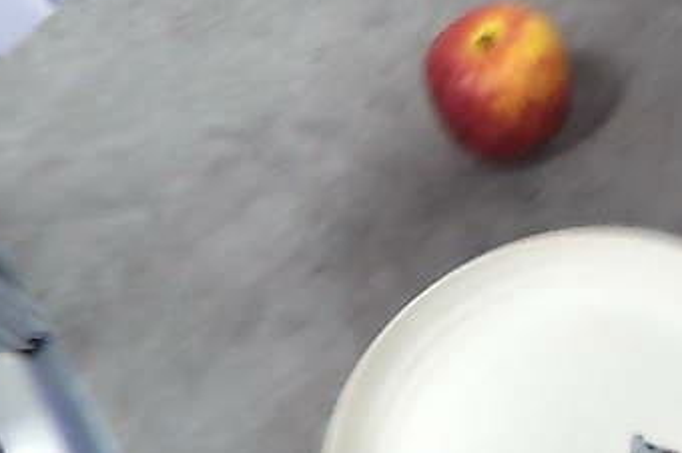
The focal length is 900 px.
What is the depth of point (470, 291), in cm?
43.0
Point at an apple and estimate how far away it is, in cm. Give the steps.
Position in the image: (496, 67)
Edges: (469, 12), (536, 147)
Size in the image = sqrt((536 - 469)^2 + (147 - 12)^2) = 151 px
Actual size ≈ 7.8 cm
Depth = focal length * actual size / size in the image = 900 * 7.8 / 151 = 46.5 cm
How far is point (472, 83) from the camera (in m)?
0.45
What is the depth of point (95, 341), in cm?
55.3
